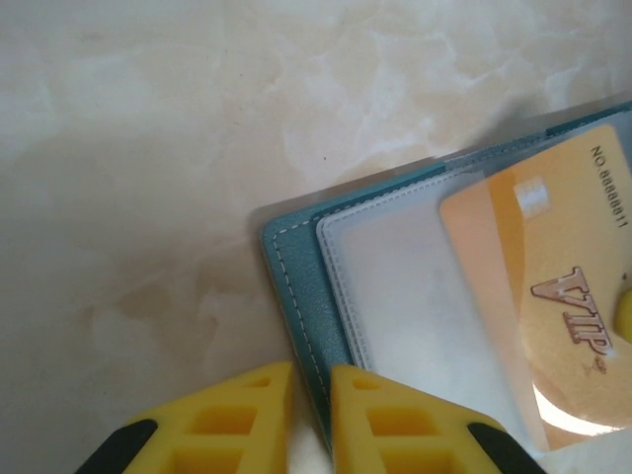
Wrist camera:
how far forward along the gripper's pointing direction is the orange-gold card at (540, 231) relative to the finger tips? Roughly 30 mm.
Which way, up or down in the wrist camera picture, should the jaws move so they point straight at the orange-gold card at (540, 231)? It's up.
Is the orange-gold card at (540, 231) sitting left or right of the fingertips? Confirmed: right.
